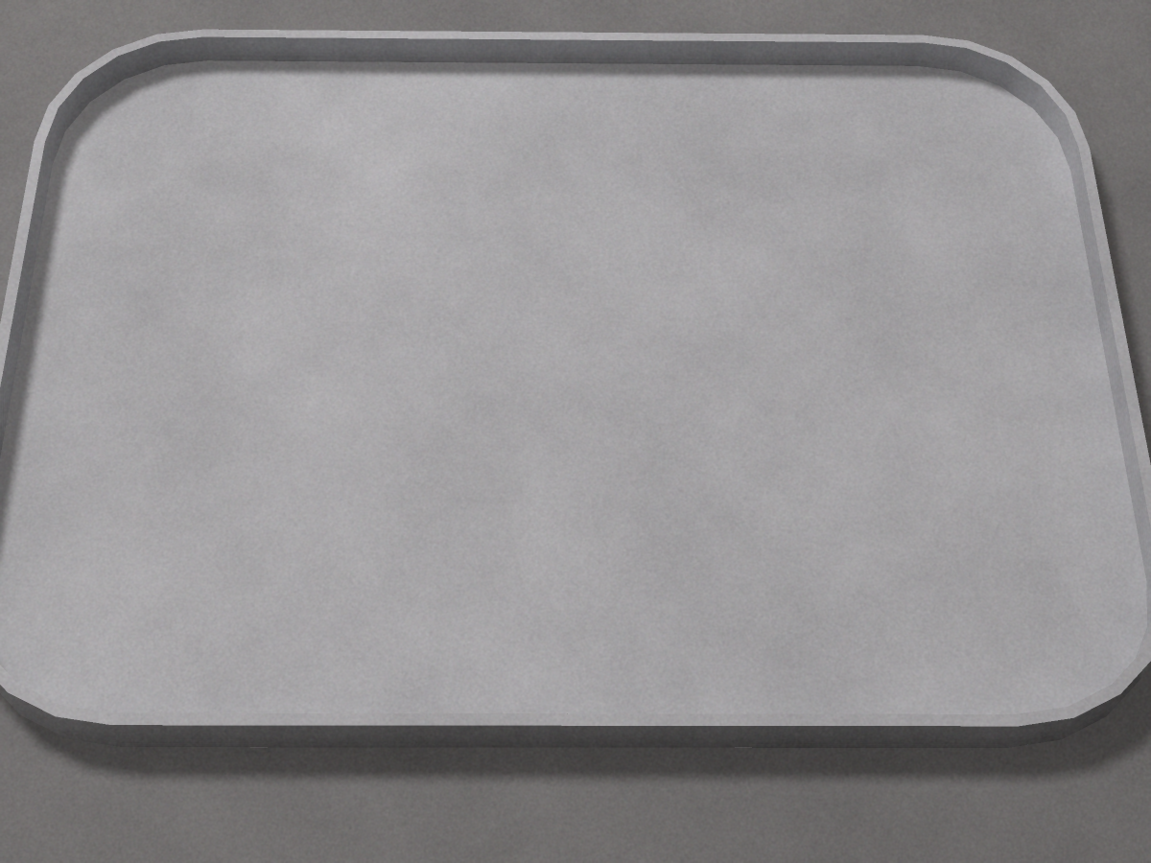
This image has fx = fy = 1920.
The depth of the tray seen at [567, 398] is 49 cm.
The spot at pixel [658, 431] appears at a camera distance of 49 cm.
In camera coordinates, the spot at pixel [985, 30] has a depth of 57 cm.
